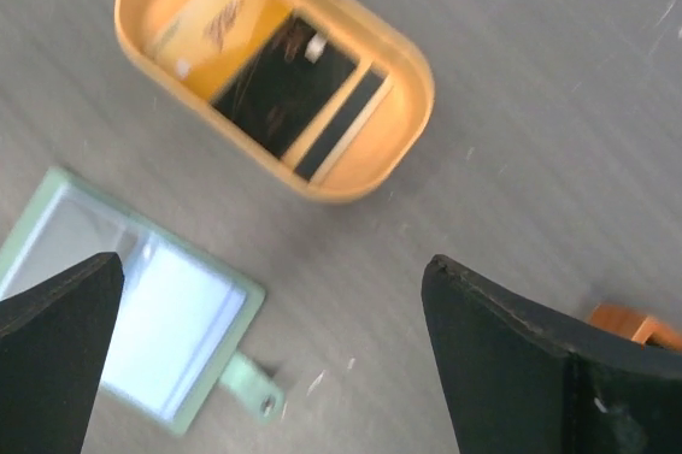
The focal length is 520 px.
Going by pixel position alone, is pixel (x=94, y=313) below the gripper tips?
yes

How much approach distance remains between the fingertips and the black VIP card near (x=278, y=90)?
18.0 cm

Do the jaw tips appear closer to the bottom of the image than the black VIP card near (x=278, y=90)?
yes

